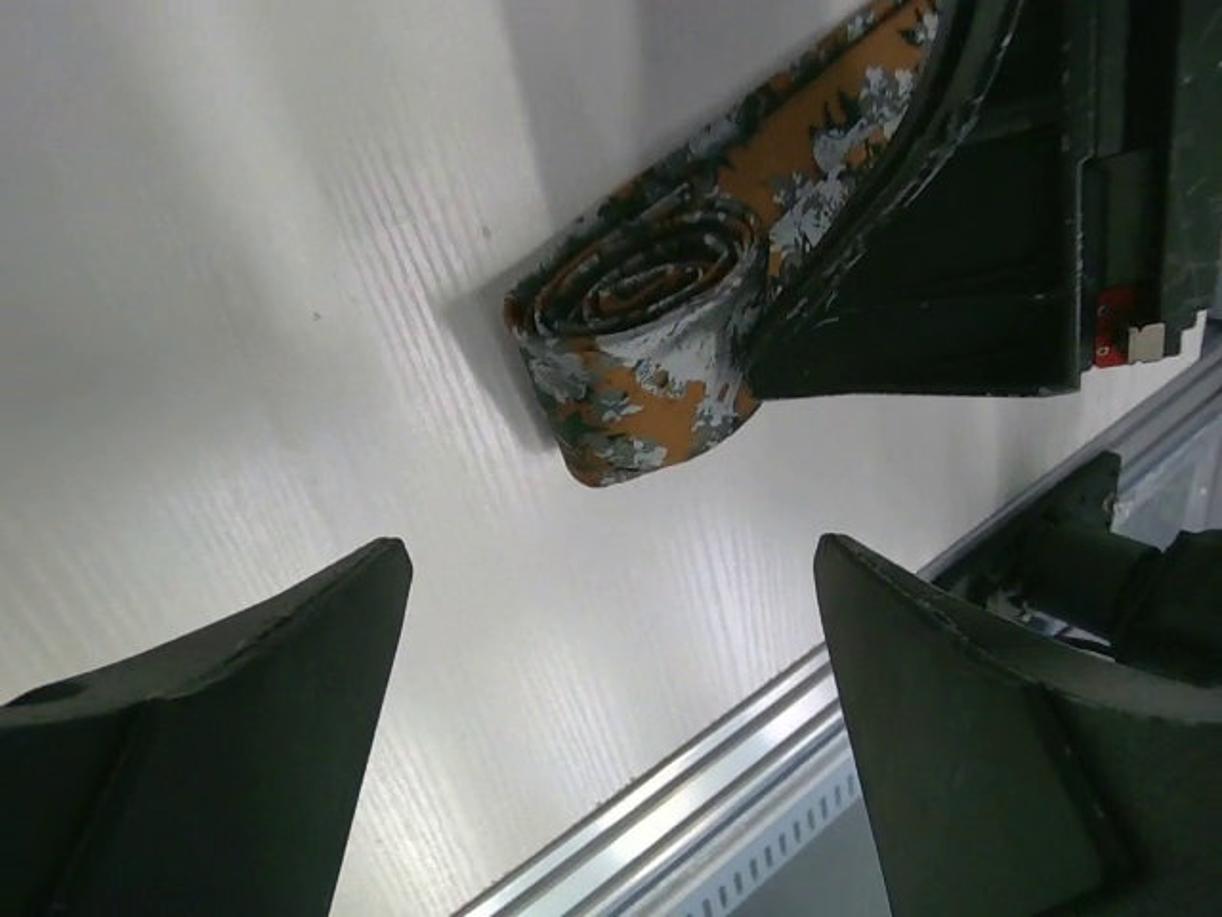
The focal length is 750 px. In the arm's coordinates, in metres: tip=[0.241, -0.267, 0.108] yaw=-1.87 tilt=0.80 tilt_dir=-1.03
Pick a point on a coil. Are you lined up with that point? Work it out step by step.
Coil: at (640, 344)
Where the gripper would land if lowered straight down: (426, 432)
Offset right in the picture ≈ 0.043 m
Offset up in the picture ≈ 0.029 m
Picture right, in the arm's axes = (cos(yaw), sin(yaw)) = (cos(-1.87), sin(-1.87)) = (-0.295, -0.956)
Picture up, in the arm's axes = (-sin(yaw), cos(yaw)) = (0.956, -0.295)
Move = offset right · picture right + offset up · picture up = 0.043 · (-0.295, -0.956) + 0.029 · (0.956, -0.295) = (0.015, -0.050) m
Goal = tip + move = (0.241, -0.267) + (0.015, -0.050) = (0.256, -0.317) m
Distance to move = √(0.015² + (-0.050)²) = 0.052 m
Lined up (within 0.02 m)? 0.052 ≥ 0.02, so no
